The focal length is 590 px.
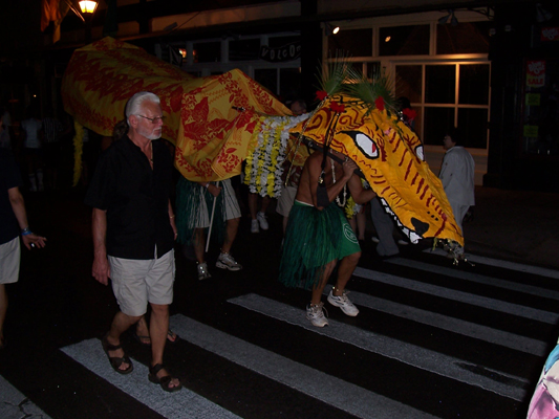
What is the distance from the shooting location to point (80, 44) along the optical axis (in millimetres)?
21438

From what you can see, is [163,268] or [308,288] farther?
[308,288]

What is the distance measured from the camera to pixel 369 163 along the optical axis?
509cm

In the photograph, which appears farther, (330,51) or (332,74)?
(330,51)

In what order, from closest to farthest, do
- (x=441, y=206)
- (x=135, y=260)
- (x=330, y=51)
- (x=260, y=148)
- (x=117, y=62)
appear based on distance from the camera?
1. (x=135, y=260)
2. (x=441, y=206)
3. (x=260, y=148)
4. (x=117, y=62)
5. (x=330, y=51)

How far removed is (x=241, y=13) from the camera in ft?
58.2

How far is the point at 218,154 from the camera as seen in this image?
5.99 m

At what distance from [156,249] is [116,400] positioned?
1.09 m

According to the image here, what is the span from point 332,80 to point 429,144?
9.66 meters

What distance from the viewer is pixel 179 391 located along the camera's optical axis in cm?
432

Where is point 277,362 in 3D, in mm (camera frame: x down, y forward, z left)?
(1242, 4809, 17)

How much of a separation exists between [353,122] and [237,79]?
189cm

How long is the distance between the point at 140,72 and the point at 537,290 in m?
5.62

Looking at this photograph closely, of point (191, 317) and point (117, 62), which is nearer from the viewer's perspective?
point (191, 317)

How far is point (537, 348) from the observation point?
16.9 feet

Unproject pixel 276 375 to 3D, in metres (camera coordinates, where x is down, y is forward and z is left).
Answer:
(1.28, 4.58, 0.02)

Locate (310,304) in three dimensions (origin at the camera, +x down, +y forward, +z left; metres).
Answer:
(0.90, 5.65, -0.30)

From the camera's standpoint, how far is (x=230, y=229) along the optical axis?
7.17 metres

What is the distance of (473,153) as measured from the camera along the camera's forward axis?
44.4ft

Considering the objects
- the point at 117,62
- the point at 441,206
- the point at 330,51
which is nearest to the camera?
the point at 441,206

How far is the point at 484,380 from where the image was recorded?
14.9 feet

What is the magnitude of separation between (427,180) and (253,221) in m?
4.71

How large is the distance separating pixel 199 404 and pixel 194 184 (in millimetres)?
3250
